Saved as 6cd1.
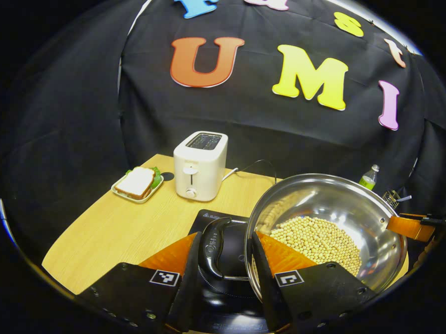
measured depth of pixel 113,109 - 54.9 centimeters
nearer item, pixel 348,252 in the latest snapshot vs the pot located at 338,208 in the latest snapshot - Pixel 348,252 in the latest snapshot
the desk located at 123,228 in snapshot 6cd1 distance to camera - 28.7 centimeters
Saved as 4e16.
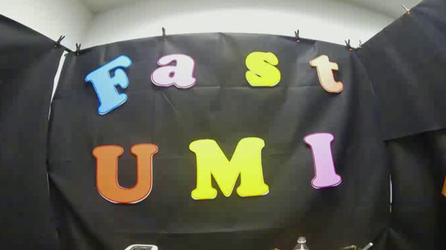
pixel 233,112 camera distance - 95.1 centimeters
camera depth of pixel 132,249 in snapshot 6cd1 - 24.4 centimeters
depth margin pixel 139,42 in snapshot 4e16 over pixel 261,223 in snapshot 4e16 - 27.8 centimeters
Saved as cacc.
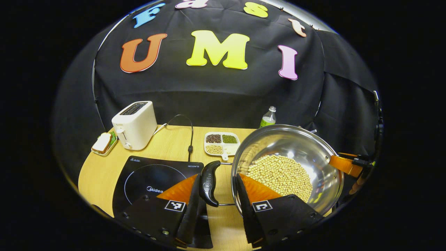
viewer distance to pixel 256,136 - 21.0 centimeters
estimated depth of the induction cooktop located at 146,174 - 23.0 centimeters
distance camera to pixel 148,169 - 24.8 centimeters
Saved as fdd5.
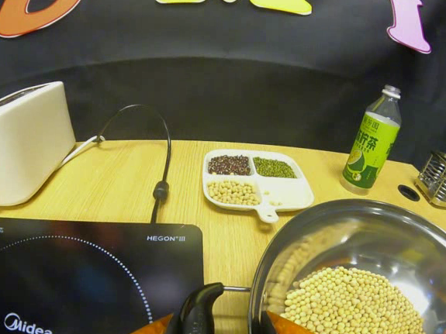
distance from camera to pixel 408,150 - 53.0 centimeters
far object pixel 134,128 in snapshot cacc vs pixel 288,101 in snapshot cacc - Pixel 288,101 in snapshot cacc
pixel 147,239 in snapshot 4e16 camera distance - 71.3 centimeters
